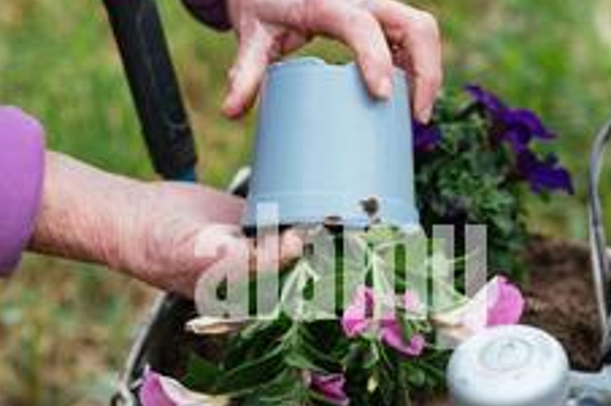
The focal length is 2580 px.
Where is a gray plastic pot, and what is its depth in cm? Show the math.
Location: (331, 150)
Endpoints: (263, 87), (414, 226)
Size in pixels = sqrt((414 - 263)**2 + (226 - 87)**2) = 205 px
Physical size ~ 11.1 cm
Distance from the camera = focal length * physical size / size in pixels = 2580 * 11.1 / 205 = 139.7 cm
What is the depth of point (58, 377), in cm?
252.9
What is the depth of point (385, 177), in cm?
140.4
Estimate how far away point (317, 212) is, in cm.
138.2
